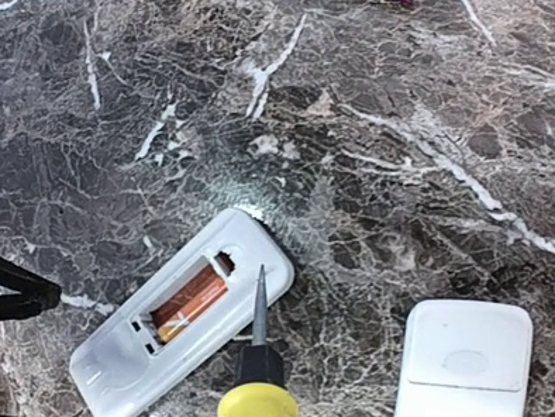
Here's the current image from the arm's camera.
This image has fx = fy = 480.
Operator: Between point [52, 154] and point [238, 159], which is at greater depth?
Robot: Point [52, 154].
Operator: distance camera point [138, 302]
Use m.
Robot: 0.226 m.
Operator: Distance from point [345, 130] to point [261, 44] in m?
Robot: 0.076 m.
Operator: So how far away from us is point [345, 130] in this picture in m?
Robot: 0.238 m.
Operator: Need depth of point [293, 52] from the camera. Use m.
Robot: 0.259 m.
